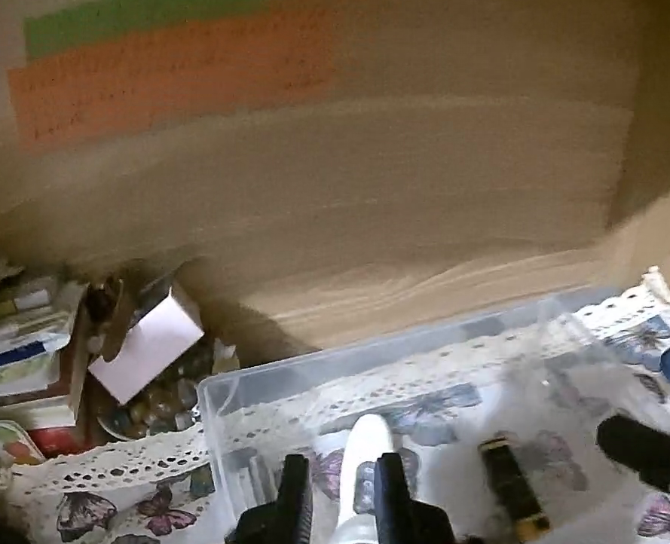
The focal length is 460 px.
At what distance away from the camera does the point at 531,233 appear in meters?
0.422

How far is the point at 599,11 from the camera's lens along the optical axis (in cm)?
31.4

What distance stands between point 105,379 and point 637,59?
520 millimetres

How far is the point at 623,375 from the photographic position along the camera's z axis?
0.342 metres

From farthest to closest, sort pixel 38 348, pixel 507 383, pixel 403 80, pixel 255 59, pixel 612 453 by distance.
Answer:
pixel 507 383, pixel 403 80, pixel 255 59, pixel 38 348, pixel 612 453

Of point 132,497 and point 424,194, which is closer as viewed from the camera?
point 132,497

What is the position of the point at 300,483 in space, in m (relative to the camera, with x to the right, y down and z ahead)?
(-0.008, 0.048, 0.099)

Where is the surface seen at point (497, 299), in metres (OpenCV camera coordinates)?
(0.164, 0.024, 0.450)

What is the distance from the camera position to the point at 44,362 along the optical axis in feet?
0.648

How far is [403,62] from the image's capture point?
0.301 metres

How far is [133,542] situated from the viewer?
220mm

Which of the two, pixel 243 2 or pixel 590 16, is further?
pixel 590 16

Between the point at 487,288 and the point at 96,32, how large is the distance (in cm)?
39.4

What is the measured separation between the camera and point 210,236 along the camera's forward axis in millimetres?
319

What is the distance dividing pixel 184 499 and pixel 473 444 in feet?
0.645

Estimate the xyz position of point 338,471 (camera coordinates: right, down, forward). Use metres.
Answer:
(0.002, 0.126, 0.277)

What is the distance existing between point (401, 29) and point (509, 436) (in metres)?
0.293

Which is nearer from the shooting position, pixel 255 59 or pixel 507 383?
pixel 255 59

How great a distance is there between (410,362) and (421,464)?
8.0cm

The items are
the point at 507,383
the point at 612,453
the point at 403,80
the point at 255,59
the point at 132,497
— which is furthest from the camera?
the point at 507,383

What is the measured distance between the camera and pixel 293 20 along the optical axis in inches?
10.36

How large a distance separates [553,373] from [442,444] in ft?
0.412

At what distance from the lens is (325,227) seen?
348mm
